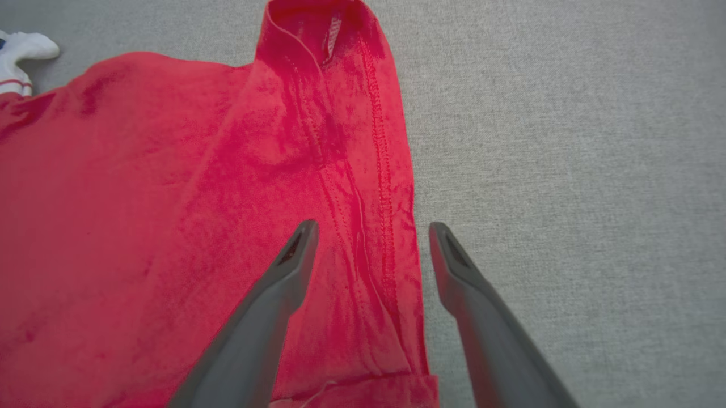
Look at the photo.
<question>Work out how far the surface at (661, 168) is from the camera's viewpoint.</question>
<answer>13.8 cm</answer>
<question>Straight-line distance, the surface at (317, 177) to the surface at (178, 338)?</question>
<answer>10.5 cm</answer>
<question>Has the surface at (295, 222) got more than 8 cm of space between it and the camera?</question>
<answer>Yep</answer>
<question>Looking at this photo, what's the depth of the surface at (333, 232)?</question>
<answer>14.0 cm</answer>
